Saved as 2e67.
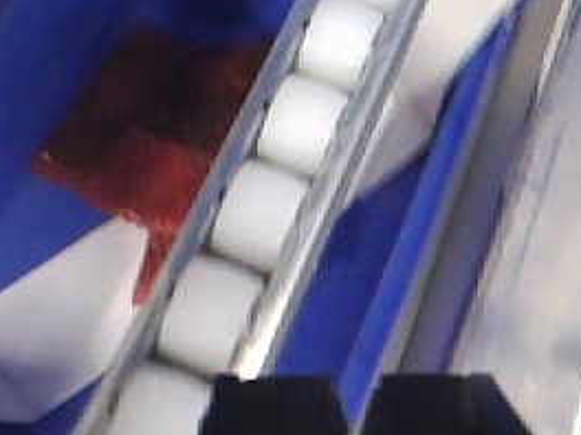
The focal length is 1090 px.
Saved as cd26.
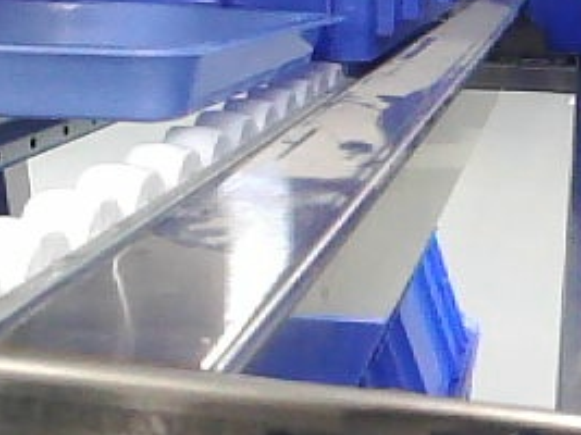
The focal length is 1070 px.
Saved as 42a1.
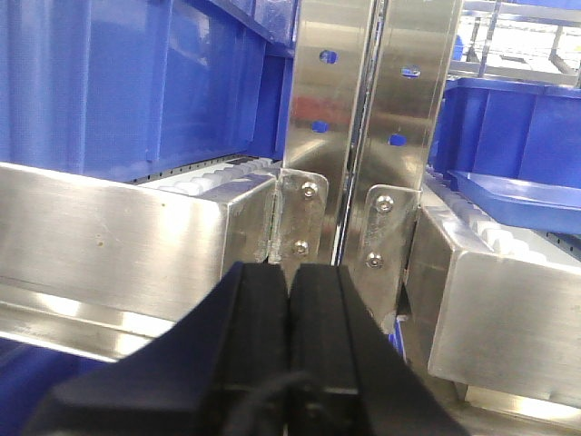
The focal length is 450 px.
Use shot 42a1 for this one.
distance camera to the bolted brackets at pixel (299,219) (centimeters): 35
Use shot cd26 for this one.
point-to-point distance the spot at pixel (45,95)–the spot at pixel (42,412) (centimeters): 25
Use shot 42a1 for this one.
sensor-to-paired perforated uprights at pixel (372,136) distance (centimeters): 32
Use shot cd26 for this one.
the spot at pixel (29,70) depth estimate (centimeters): 41
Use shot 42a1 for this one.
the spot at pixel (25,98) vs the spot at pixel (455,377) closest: spot at pixel (455,377)
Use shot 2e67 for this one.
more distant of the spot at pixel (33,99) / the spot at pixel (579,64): spot at pixel (33,99)
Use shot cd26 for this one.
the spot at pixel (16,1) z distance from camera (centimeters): 67
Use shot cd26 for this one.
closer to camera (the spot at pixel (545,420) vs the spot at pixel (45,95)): spot at pixel (545,420)
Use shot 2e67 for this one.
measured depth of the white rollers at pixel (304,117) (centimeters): 34
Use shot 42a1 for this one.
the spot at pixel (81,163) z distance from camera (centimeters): 29
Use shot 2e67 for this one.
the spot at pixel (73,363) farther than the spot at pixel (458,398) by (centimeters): 75
